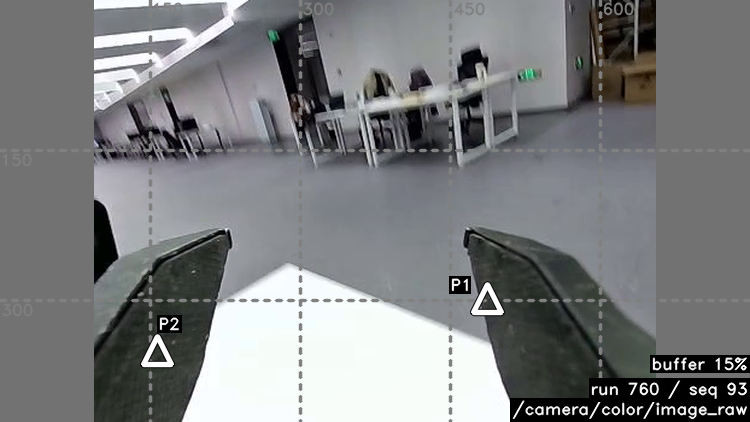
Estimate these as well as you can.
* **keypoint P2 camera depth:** 6.4 cm
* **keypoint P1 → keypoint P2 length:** 7.3 cm
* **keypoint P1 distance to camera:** 9.3 cm
